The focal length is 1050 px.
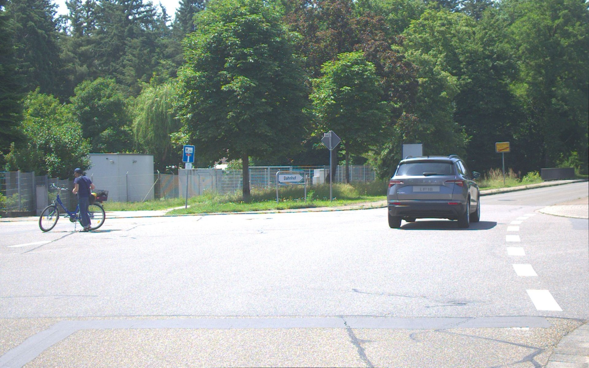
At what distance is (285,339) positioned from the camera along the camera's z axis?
30.3 feet

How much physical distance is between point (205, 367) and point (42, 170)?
33333 mm

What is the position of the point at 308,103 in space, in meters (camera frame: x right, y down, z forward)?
(0.71, -3.42, 47.25)

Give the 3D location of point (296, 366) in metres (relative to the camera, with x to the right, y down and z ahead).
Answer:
(0.03, 1.41, 8.02)

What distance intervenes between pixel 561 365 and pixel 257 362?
93.2 inches

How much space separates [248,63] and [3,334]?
36410 millimetres

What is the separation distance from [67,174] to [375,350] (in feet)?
132

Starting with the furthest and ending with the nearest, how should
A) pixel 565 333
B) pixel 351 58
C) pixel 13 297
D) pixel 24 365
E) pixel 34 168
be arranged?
pixel 351 58 > pixel 34 168 > pixel 13 297 > pixel 565 333 > pixel 24 365

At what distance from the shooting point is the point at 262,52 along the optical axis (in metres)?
45.2

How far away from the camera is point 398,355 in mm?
8426

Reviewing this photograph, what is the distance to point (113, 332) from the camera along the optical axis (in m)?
9.53

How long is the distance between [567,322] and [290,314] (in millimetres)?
2714

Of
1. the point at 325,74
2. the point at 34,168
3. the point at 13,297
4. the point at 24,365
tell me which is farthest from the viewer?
the point at 325,74

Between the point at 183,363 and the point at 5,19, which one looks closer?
the point at 183,363

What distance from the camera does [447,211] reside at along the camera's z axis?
22148 millimetres

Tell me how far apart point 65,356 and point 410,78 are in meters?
49.4

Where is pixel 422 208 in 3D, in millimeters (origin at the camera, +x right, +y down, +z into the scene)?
(2748, 604, 22247)

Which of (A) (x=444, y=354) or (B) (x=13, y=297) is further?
(B) (x=13, y=297)

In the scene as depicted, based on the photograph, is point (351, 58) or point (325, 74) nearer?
point (351, 58)

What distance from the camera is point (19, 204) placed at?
117ft

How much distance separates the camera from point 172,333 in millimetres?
9488

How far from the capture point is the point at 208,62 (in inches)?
1831

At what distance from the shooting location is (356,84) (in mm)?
51148
